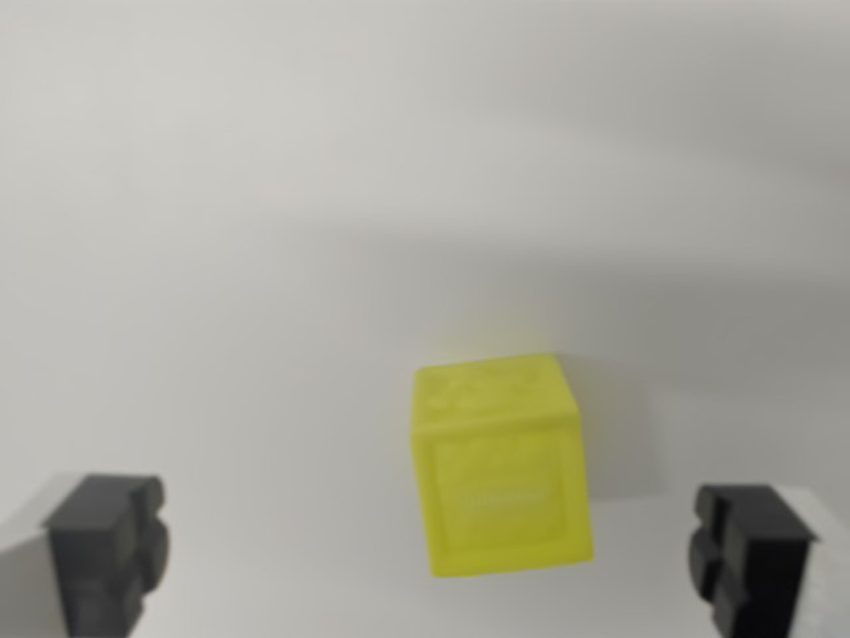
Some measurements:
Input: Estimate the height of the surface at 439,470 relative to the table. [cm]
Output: Its height is 5.3 cm.
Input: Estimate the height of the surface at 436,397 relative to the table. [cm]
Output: Its height is 2.9 cm.
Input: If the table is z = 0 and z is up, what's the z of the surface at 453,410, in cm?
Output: It's 4.1 cm up.
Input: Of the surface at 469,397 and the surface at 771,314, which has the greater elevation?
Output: The surface at 469,397 is higher.
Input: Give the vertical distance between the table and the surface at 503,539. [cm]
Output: It's 5.2 cm up.
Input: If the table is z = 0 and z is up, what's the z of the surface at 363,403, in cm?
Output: It's 0.0 cm up.
